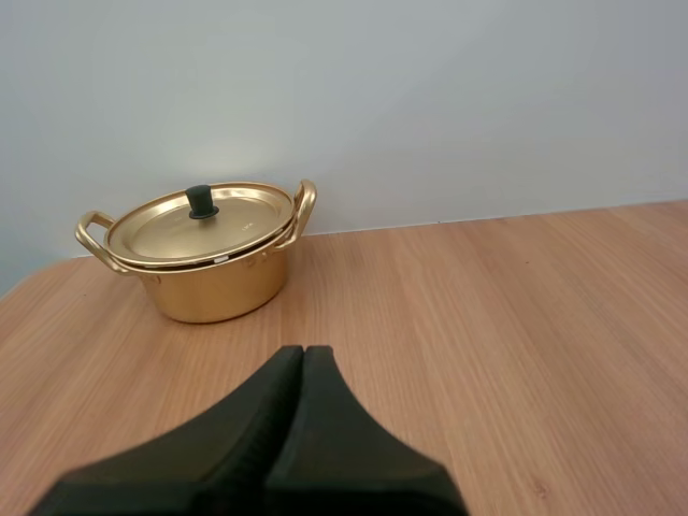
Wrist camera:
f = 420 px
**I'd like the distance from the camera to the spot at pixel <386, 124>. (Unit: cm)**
44.8 cm.

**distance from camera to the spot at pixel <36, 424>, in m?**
0.290 m from the camera.

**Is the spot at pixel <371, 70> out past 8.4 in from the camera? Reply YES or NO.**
YES

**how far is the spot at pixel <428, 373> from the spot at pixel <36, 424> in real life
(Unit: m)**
Estimated: 0.278 m.

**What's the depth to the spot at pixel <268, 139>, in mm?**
I'd say 449 mm.

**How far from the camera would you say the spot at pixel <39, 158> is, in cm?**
I'd estimate 44.5 cm.

